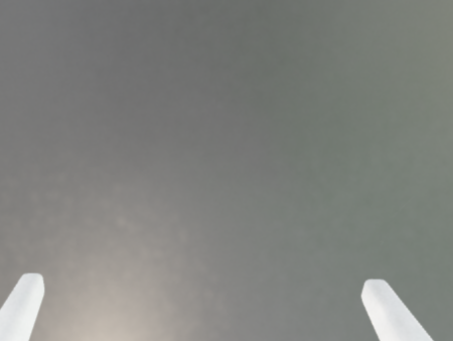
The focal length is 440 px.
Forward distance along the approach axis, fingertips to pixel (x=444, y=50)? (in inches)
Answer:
1.5 inches
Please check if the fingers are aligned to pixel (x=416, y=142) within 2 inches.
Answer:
no
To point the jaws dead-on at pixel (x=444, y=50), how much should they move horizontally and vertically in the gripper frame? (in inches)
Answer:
3.3 inches to the right, 2.8 inches up
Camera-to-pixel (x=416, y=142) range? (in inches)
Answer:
6.6 inches
